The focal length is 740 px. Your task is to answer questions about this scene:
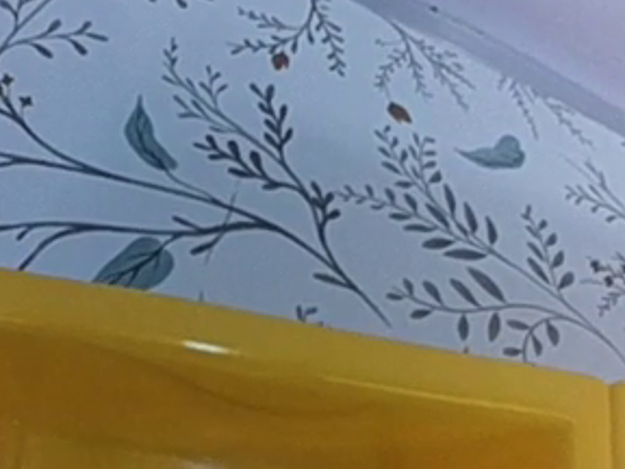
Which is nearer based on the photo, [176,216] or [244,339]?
[244,339]

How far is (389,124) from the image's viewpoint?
0.246 meters

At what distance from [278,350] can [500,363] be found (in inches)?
1.55

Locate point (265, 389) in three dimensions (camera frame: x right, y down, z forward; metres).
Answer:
(-0.008, 0.026, 0.120)

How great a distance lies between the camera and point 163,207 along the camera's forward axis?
209 mm

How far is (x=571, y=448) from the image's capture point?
121mm

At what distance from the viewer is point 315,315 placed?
0.677ft

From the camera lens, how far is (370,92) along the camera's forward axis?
0.821 ft

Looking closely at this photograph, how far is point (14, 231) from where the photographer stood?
0.193m

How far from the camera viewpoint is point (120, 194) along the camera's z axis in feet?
0.679

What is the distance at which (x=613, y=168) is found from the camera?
0.886 feet

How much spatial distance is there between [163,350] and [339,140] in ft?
0.454

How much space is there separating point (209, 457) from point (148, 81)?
0.394 ft

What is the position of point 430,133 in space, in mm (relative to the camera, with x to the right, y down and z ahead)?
(40, -35, 250)

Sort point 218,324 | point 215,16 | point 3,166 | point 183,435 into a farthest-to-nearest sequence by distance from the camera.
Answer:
point 215,16, point 3,166, point 183,435, point 218,324

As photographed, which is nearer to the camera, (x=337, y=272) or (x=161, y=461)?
(x=161, y=461)

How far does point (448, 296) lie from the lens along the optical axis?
0.222 meters

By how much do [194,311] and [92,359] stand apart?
19 millimetres

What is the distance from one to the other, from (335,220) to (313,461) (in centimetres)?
7.9

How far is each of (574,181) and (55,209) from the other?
17.9 centimetres

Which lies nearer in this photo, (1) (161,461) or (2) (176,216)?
(1) (161,461)

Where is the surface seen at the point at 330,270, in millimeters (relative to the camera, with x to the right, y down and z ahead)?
(5, 10, 214)

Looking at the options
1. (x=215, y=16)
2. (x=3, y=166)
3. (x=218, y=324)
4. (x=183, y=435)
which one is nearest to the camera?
(x=218, y=324)
